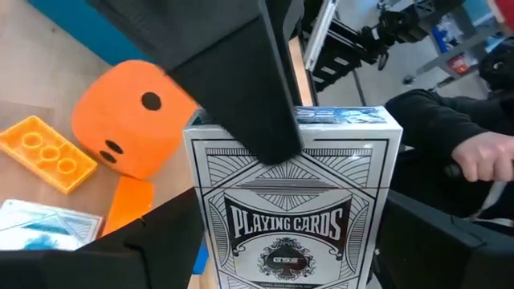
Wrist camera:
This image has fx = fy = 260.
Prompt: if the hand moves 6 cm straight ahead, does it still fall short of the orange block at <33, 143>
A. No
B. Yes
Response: B. Yes

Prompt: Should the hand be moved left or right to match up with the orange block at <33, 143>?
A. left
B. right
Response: A. left

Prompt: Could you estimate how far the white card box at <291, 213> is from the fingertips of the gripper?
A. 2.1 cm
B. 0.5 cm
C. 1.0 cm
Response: A. 2.1 cm

